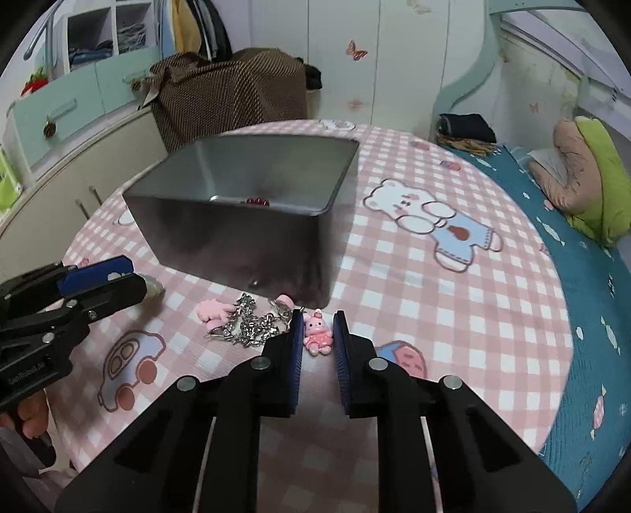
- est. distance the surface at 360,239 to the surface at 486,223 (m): 0.13
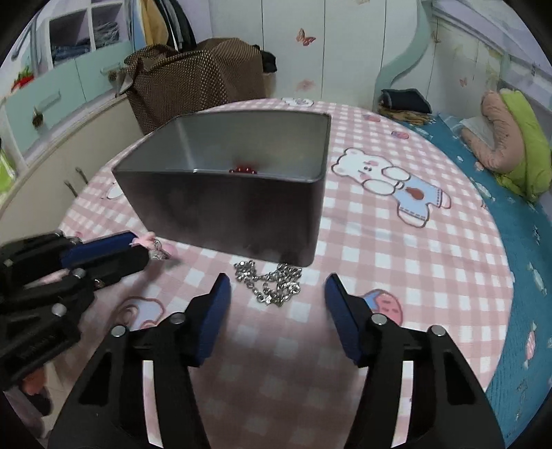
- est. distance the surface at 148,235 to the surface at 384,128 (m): 0.34
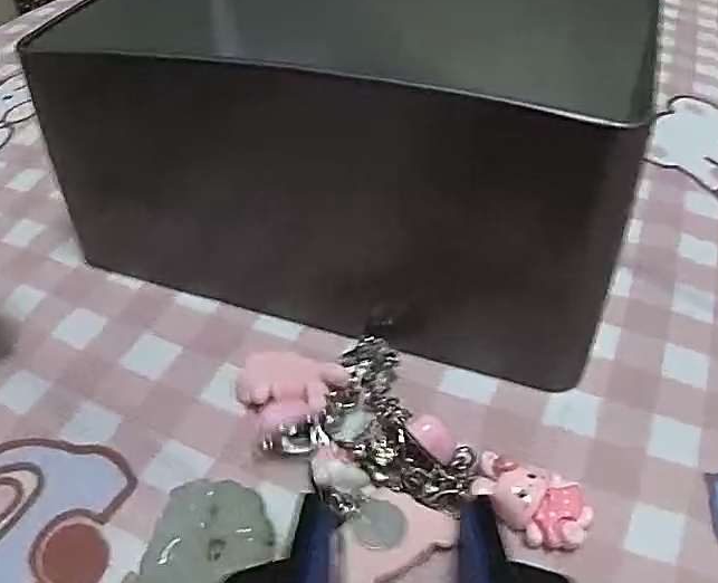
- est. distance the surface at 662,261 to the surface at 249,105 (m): 0.12
